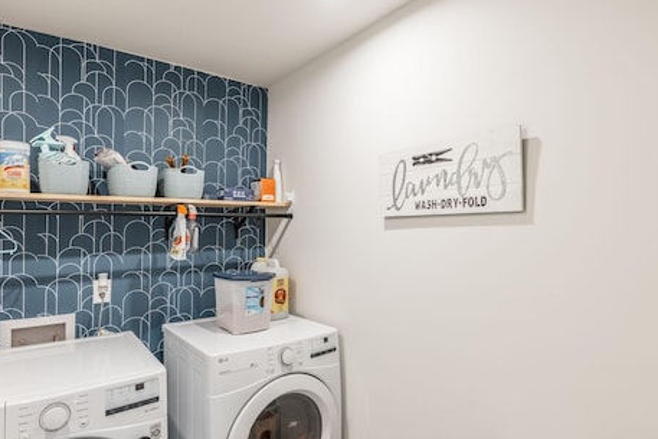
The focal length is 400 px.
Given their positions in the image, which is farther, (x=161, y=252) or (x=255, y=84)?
(x=255, y=84)

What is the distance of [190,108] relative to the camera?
2.36 m

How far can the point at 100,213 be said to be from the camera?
1850 mm

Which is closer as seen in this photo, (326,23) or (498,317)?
(498,317)

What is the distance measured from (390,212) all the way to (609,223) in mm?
787

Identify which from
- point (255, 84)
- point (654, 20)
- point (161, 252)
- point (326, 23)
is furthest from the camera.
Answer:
point (255, 84)

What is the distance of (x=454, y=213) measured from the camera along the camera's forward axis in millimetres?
1533

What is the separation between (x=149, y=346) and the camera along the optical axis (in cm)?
214

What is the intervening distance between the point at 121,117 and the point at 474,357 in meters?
2.05

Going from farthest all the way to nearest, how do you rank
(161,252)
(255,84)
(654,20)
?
(255,84) > (161,252) > (654,20)

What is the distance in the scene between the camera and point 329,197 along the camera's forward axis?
84.1 inches

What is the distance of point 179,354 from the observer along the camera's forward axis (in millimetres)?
1883

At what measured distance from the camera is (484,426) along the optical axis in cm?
143

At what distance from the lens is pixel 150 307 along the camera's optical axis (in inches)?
84.9

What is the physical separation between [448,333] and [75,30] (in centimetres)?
216

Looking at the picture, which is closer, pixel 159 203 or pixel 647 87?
pixel 647 87

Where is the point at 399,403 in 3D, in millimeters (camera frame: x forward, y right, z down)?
(1720, 296, 788)

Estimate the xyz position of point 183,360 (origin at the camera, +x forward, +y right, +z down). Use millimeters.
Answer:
(1830, -683, 660)

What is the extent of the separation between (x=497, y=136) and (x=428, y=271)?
0.57 m

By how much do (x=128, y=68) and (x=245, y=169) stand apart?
2.81 feet

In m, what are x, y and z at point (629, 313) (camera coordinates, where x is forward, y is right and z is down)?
(1.12, 0.80, 0.25)

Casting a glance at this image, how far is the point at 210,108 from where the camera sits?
2.44m

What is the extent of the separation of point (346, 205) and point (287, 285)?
1.95ft
